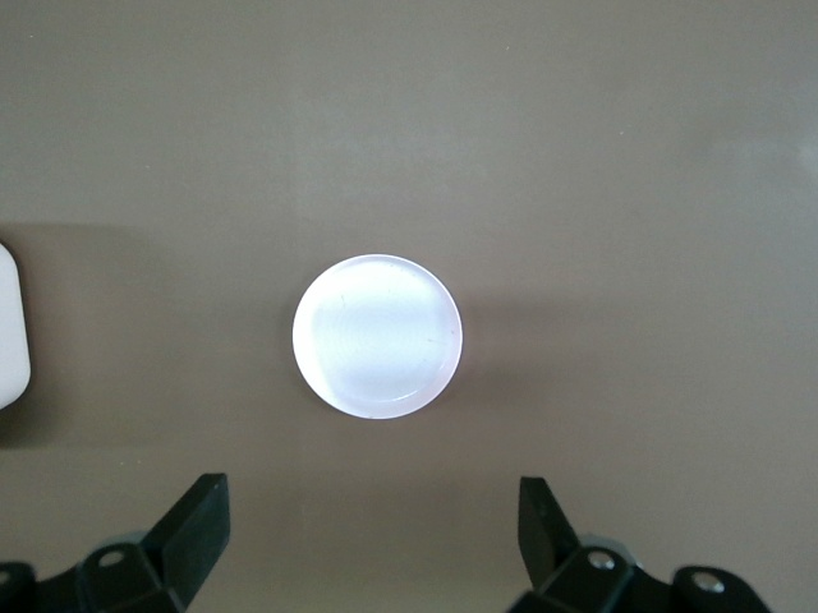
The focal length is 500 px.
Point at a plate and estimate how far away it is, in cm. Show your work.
Position in the image: (376, 325)
Opposite edges: (293, 336), (462, 336)
Apparent size = 462 − 293 = 169 px
Actual size ≈ 18.5 cm
Depth = focal length × actual size ÷ apparent size = 500 × 18.5 ÷ 169 = 54.7 cm
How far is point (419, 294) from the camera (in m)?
0.547
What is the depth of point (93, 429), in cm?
57.6
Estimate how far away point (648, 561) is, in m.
0.610
